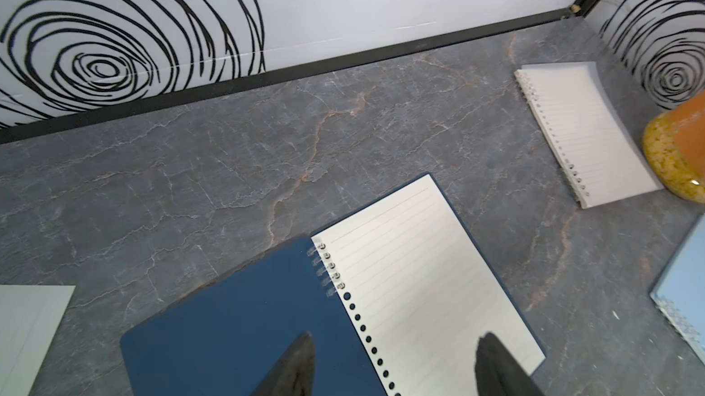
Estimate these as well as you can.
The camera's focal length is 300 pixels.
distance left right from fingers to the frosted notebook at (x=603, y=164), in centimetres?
Seen from the wrist camera, the frosted notebook at (x=603, y=164) is offset from the fingertips by 28.8 centimetres right.
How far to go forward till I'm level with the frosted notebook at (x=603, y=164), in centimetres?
The frosted notebook at (x=603, y=164) lies ahead of the gripper tips, along the gripper axis, by 31.8 centimetres.
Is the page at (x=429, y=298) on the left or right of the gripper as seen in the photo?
For alignment with the page at (x=429, y=298), the direction of travel is right.
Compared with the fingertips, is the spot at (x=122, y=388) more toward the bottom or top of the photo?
The spot at (x=122, y=388) is nearer the bottom of the photo than the fingertips.
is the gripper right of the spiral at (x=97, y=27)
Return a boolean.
true
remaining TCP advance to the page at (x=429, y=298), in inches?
The fingertips would draw level with the page at (x=429, y=298) after a forward move of 5.7 inches.
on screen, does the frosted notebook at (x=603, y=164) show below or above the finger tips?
The frosted notebook at (x=603, y=164) appears above the finger tips in the image.
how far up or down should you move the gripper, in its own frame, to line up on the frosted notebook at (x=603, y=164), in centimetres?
In gripper coordinates, the vertical correction needed to align with the frosted notebook at (x=603, y=164) is 9.6 centimetres down.
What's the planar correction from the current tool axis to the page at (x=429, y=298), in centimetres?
To line the gripper up with the page at (x=429, y=298) in its own frame, it should move 3.0 centimetres right and 14.5 centimetres down.
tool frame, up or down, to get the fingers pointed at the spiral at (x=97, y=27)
In the gripper's frame, the vertical direction toward the spiral at (x=97, y=27) is up.
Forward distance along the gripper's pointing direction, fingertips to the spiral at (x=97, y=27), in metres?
The axial distance from the jaws to the spiral at (x=97, y=27) is 0.224 metres.
